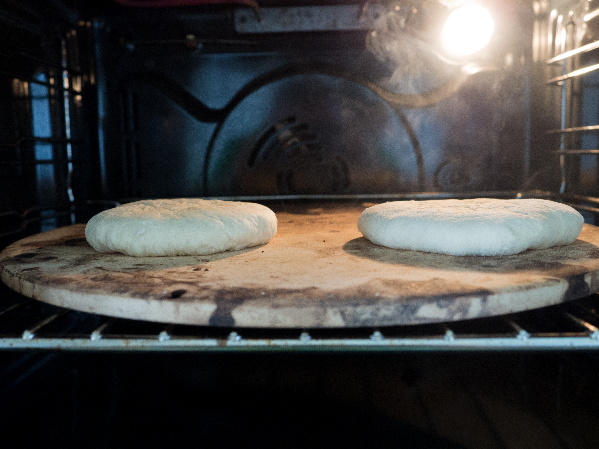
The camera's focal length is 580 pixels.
<question>what is distance of point (421, 371) to the camera</question>
<answer>36.7 cm</answer>
<question>what depth is point (51, 186) at</question>
<answer>47.7 cm</answer>
<question>what depth is the raw pita dough at (471, 225) at</question>
<answer>33.7 cm</answer>
<question>i need the depth for the oven light bulb</question>
<answer>48.0 cm</answer>
<question>What's the depth of point (307, 302) in this frame?</question>
<answer>27.6 cm</answer>
<question>what depth is point (254, 29) at</question>
<answer>50.6 cm</answer>
